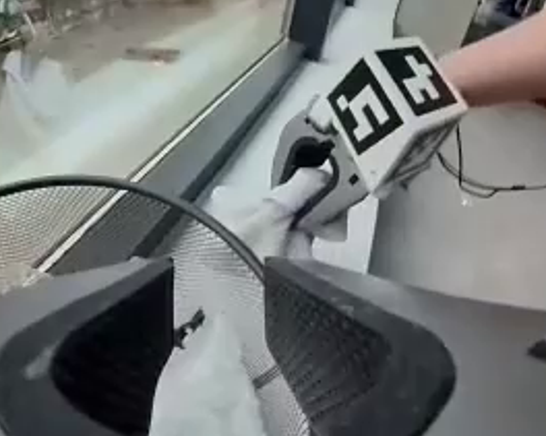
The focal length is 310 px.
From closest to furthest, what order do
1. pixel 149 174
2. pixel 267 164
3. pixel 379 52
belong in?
pixel 379 52
pixel 149 174
pixel 267 164

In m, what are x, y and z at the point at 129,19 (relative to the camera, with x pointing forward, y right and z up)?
(0.319, -0.185, 0.251)

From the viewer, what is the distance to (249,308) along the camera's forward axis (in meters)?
0.40

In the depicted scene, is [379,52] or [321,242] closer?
[379,52]

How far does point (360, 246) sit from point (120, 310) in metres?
0.45

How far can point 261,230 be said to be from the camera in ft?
1.02

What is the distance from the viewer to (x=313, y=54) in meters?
0.80

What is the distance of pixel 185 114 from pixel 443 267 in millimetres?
903

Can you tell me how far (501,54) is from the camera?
199 mm

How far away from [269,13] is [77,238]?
64.9cm

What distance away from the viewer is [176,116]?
508 millimetres

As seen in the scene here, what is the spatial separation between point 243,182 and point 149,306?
443 mm

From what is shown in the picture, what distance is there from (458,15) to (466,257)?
1118 mm

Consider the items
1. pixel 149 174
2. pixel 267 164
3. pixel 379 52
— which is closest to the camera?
pixel 379 52

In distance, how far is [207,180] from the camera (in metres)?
0.51

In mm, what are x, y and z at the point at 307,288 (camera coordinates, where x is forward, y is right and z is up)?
(104, 11, -22)

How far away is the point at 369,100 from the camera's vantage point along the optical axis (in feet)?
0.60

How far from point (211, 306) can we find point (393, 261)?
731 mm

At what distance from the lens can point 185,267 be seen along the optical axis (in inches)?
16.11

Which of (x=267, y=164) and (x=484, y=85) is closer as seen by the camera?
(x=484, y=85)

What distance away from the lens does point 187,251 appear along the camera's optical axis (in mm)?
423

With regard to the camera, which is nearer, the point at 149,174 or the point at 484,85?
the point at 484,85

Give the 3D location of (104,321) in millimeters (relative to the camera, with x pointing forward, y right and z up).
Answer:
(78, -43, -30)
